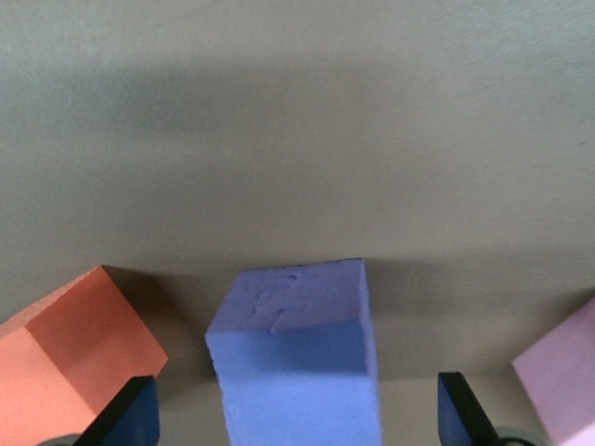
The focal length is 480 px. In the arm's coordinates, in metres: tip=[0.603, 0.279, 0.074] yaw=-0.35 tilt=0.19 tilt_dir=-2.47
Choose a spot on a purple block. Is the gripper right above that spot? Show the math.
Purple block: pixel (295, 359)
Spot straight below the gripper: (304, 358)
Gap right in the picture ≈ -0.003 m
Gap up in the picture ≈ 0.000 m
Picture right, in the arm's axes = (cos(yaw), sin(yaw)) = (cos(-0.35), sin(-0.35)) = (0.939, -0.343)
Picture up, in the arm's axes = (-sin(yaw), cos(yaw)) = (0.343, 0.939)
Move = gap right × picture right + gap up × picture up = -0.003 × (0.939, -0.343) + 0.000 × (0.343, 0.939) = (-0.003, 0.001) m
New position = tip + move = (0.603, 0.279) + (-0.003, 0.001) = (0.600, 0.280) m
Distance to move = √((-0.003)² + 0.001²) = 0.003 m
Lined up (within 0.02 m)? 0.003 < 0.02, so yes
